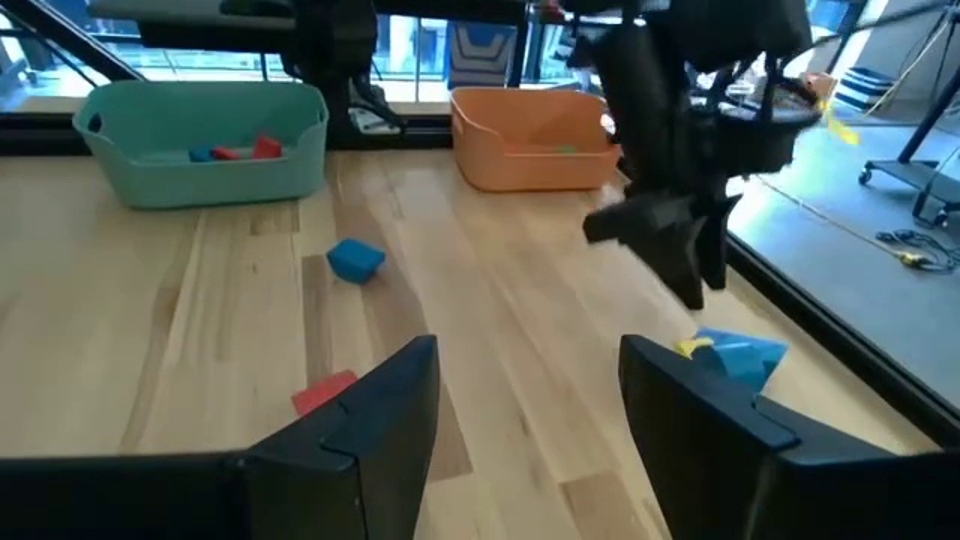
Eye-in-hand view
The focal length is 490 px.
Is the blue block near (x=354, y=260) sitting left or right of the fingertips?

left

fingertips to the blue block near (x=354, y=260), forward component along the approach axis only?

27 cm

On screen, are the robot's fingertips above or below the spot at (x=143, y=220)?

below

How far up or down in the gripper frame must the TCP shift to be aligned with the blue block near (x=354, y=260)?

down: 7 cm

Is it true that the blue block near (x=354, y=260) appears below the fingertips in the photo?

no

